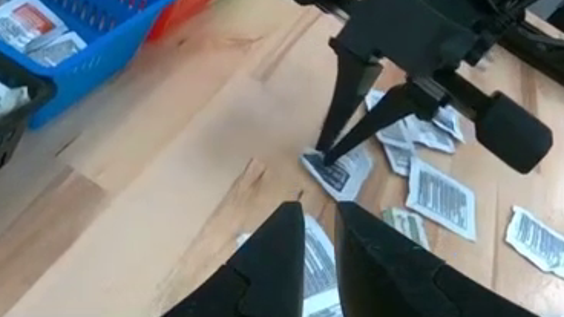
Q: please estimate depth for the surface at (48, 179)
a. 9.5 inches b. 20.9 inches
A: a.
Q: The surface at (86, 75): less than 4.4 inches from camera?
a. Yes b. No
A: b.
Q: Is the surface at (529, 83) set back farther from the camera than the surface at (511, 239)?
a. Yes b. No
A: a.
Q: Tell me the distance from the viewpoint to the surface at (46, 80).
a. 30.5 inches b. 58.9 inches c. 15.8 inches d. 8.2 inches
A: d.
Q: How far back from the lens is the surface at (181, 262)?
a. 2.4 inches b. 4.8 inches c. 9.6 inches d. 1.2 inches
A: c.
